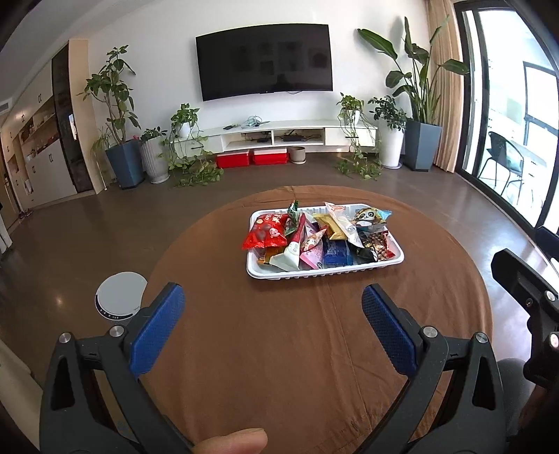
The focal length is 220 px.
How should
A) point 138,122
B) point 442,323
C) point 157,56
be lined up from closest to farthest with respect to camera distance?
point 442,323 < point 157,56 < point 138,122

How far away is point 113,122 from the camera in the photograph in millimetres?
1872

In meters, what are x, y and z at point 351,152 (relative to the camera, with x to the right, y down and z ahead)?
(0.816, -0.717, 2.070)

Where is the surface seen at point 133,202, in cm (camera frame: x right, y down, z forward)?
(-148.1, -19.9, 194.1)

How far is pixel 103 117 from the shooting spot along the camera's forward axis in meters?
2.017

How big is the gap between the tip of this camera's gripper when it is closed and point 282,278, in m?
0.234

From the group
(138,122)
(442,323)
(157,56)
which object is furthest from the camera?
(138,122)

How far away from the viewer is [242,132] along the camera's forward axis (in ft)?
6.628

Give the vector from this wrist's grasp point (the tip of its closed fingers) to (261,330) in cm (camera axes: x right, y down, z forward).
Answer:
(-1.7, 13.0, 16.5)

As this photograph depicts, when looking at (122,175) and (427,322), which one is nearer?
(427,322)

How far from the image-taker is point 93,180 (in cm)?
221.0

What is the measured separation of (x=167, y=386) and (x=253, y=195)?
554 mm

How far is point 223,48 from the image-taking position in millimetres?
1702

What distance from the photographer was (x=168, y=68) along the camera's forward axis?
5.918 feet

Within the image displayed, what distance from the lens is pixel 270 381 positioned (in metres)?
0.225

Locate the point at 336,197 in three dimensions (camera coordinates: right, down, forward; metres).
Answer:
(0.187, -0.071, 0.616)

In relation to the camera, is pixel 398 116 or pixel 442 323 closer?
pixel 442 323

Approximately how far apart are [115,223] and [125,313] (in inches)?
60.55

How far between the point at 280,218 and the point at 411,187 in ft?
6.157

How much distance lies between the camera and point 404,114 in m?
1.788

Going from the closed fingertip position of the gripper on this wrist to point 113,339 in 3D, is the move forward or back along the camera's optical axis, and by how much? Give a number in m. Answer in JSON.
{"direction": "back", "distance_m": 0.075}

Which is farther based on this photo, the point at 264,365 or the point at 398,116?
the point at 398,116

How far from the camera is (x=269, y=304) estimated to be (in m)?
0.337

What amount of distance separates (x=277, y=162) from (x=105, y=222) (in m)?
1.940

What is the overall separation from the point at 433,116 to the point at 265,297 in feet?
8.965

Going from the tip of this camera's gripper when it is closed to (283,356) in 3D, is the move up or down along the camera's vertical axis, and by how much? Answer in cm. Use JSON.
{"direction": "down", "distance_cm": 15.3}

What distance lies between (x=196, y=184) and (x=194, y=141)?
46.2 centimetres
